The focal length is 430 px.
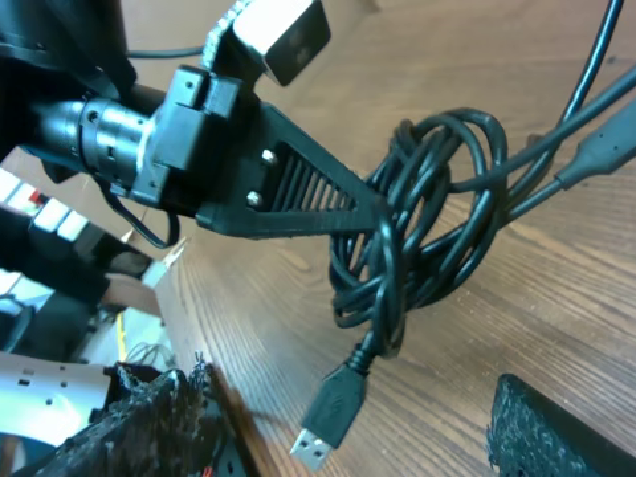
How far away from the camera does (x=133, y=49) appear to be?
84.9 cm

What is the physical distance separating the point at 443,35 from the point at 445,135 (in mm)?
649

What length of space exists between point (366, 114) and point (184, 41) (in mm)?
426

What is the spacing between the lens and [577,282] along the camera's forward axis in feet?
1.09

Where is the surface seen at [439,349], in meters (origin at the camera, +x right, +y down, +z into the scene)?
(0.113, 0.103, 0.392)

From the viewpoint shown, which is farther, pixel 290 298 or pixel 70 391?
pixel 290 298

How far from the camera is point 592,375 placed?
0.957 ft

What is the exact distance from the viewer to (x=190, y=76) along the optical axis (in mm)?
187

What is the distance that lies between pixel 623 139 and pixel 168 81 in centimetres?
92.4

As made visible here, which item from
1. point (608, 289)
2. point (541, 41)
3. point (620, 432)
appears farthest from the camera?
point (541, 41)

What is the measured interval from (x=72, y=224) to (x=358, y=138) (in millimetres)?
1059

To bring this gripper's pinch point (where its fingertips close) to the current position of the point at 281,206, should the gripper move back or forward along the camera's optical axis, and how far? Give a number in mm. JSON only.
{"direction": "forward", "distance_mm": 121}

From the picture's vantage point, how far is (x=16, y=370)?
15.26 inches

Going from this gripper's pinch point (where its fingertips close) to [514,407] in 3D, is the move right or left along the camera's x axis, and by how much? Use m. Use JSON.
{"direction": "right", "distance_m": 0.031}

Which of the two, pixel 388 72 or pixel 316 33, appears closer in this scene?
pixel 316 33

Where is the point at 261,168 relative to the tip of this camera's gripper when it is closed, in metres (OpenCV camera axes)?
(-0.033, -0.067, 0.112)

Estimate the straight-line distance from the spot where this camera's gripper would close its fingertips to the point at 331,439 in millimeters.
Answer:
68

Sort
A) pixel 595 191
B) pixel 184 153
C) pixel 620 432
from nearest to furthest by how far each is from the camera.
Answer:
pixel 184 153, pixel 620 432, pixel 595 191

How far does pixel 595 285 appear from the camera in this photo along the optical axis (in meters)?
0.32

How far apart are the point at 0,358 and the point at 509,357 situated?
1.424 ft

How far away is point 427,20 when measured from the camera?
2.534ft

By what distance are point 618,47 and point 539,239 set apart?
9.56 inches

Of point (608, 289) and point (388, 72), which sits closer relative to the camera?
point (608, 289)

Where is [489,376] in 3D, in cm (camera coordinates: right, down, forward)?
(14.2, 11.4, 34.4)

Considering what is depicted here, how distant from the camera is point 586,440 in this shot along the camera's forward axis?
0.06 m

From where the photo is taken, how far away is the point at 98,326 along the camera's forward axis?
3290 millimetres

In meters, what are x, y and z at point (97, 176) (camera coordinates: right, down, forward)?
(-0.118, -0.033, 0.239)
